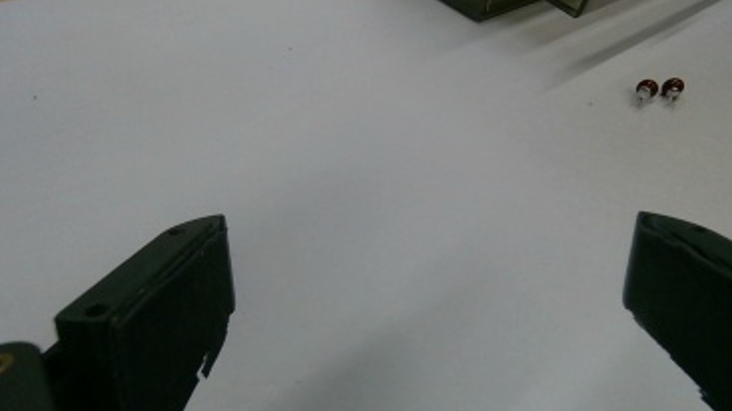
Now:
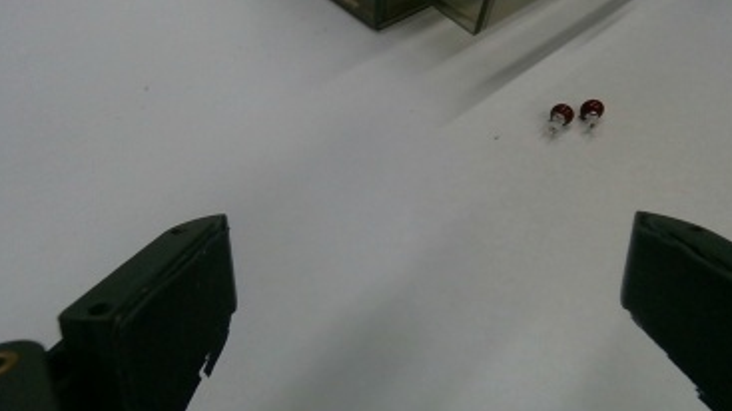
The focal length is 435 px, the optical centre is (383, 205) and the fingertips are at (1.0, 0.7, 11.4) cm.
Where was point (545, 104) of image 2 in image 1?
[631, 81]
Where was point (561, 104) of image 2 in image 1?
[647, 80]
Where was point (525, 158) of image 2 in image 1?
[617, 120]
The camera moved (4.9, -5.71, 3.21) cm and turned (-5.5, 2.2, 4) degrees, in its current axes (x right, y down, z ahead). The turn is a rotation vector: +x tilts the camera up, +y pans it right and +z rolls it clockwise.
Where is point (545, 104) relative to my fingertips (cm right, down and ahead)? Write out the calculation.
In image 1: (631, 81)
Lens distortion: small
With the camera's turn undone = (631, 81) rotated by (5.5, -2.2, -4) degrees = (607, 21)
Disparity in y = 21 - 104 = -83 px
Pixels from centre = 21 - 205 = -184 px
Depth = (focal length * move down - pixels from centre * move ahead) / disparity = (435 * (-5.71) - (-184) * 3.21) / (-83) = (-2483.85 - (-590.64)) / (-83) = -1893.21 / (-83) = 22.8 cm
Right of the camera: about 8.6 cm
Down from the camera: about -5.4 cm
From the fingertips = (right, down, depth) - fingertips = (8.6, -5.4, 22.8) - (1.0, 0.7, 11.4) = (7.6, -6.1, 11.4) cm
If I closed now, would that point be between the fingertips? no
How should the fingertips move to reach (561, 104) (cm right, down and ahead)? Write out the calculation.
In image 1: (647, 80)
Lens distortion: small
With the camera's turn undone = (647, 80) rotated by (5.5, -2.2, -4) degrees = (622, 19)
Disparity in y = 19 - 104 = -85 px
Pixels from centre = 19 - 205 = -186 px
Depth = (focal length * move down - pixels from centre * move ahead) / disparity = (435 * (-5.71) - (-186) * 3.21) / (-85) = (-2483.85 - (-597.06)) / (-85) = -1886.79 / (-85) = 22.2 cm
Right of the camera = (x - centre x) * depth / focal length = (561 - 383) * 22.2 / 435 = 9.1 cm
Down from the camera = (y - centre y) * depth / focal length = (104 - 205) * 22.2 / 435 = -5.2 cm
From the fingertips = (right, down, depth) - fingertips = (9.1, -5.2, 22.2) - (1.0, 0.7, 11.4) = (8.1, -5.9, 10.8) cm
If I closed now, would that point be between the fingertips? no
